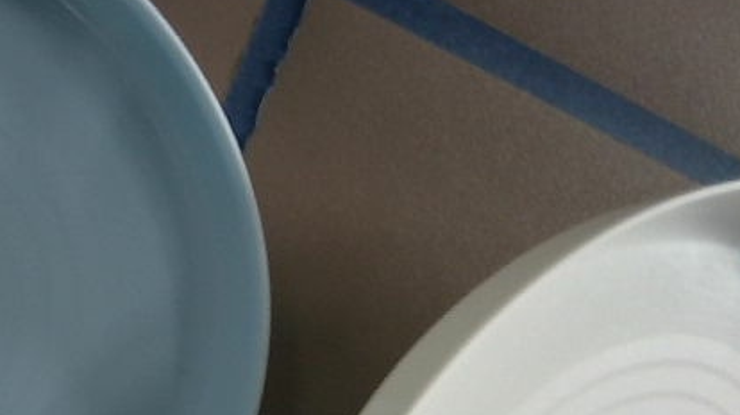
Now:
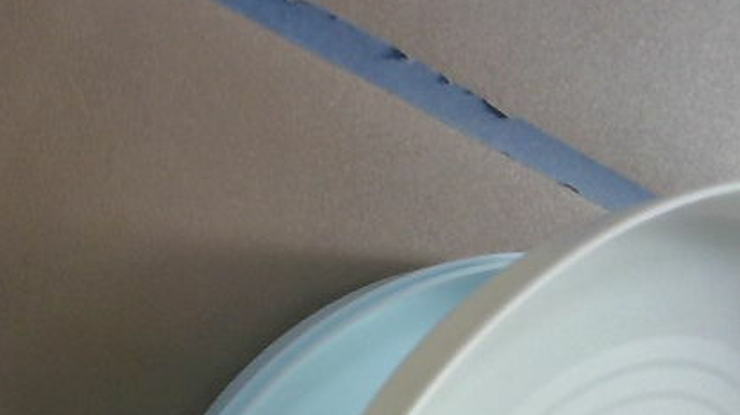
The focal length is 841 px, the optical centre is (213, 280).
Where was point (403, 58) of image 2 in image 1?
out of view
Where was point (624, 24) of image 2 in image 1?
out of view
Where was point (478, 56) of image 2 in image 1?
out of view
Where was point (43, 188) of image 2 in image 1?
out of view
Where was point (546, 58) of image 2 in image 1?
out of view
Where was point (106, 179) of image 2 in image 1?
out of view
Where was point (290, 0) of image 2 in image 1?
out of view
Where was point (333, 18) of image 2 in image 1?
out of view
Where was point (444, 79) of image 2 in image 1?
out of view
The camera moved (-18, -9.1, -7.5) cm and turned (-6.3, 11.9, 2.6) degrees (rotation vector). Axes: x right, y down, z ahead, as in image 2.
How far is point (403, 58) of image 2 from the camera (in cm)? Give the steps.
Same point in image 1: out of view, so can't triangulate
Estimated depth ~ 19.9 cm
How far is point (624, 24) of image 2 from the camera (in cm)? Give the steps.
Same point in image 1: out of view, so can't triangulate
Estimated depth ~ 21.9 cm
